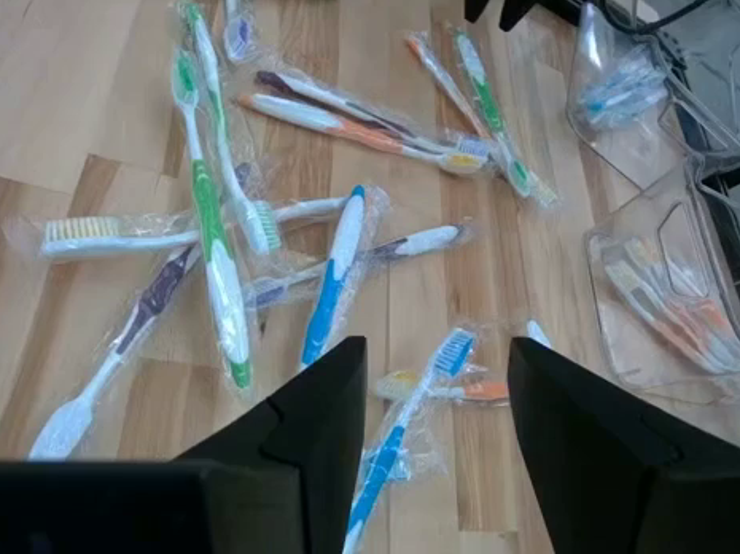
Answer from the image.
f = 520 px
Prompt: Which side edge of the image is the green toothbrush near (222, 269) not nearer to than the blue toothbrush near (447, 360), right or left?
Response: right

Prompt: From the camera's view, which way would the green toothbrush near (222, 269) have to be slid to move it toward the gripper, left or right?
Response: right

